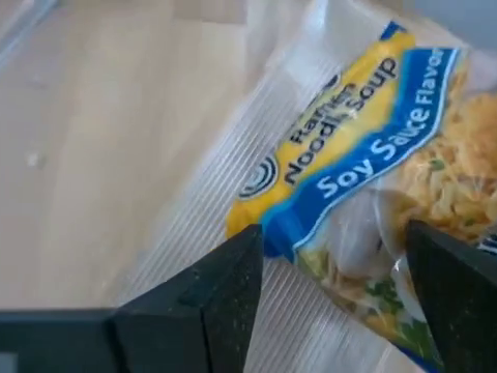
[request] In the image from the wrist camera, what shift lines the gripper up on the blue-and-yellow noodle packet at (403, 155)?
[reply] right by 2.3cm, then up by 2.7cm
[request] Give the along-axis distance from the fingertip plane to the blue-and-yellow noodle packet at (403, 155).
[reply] ~0.8cm
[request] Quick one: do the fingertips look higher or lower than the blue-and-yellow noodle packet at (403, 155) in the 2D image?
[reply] lower
